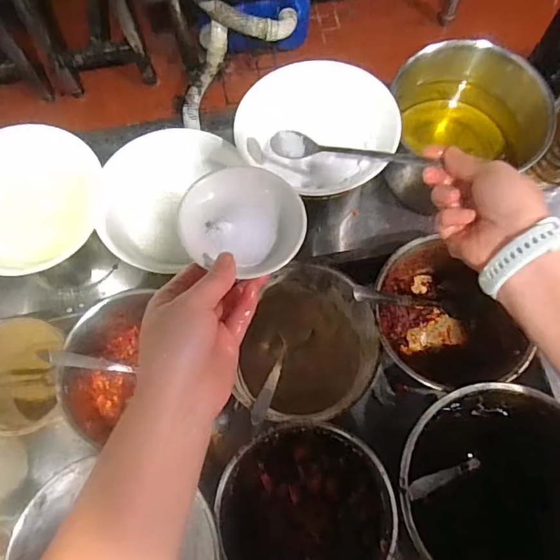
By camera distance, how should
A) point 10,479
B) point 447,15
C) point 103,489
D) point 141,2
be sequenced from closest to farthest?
point 103,489 < point 10,479 < point 141,2 < point 447,15

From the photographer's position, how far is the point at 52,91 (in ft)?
5.323

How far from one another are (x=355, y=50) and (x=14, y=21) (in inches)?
40.78

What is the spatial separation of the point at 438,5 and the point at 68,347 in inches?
73.77

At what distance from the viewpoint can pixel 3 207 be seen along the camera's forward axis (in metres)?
0.456

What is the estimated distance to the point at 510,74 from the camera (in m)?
0.471

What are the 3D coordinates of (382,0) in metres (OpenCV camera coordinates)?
(0.381, -1.041, 1.795)

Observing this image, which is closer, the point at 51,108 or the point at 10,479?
the point at 10,479

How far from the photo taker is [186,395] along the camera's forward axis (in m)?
0.280

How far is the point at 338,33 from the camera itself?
1663 mm

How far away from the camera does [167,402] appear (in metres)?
0.274

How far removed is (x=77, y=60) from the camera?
1.522 metres

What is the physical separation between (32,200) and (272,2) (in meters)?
1.309

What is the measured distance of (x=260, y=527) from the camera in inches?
15.17

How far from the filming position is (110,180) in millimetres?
450

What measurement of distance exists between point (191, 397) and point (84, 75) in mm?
1655

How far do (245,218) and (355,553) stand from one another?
0.918 feet

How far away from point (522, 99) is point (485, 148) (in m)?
0.077

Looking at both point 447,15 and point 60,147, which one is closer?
point 60,147

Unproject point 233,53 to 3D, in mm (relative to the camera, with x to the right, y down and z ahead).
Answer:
(-158, -768, 1636)

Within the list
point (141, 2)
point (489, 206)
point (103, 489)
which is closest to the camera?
point (103, 489)

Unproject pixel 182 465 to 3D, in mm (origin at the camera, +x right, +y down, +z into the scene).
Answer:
(-55, 105, 272)

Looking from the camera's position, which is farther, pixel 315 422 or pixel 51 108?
pixel 51 108
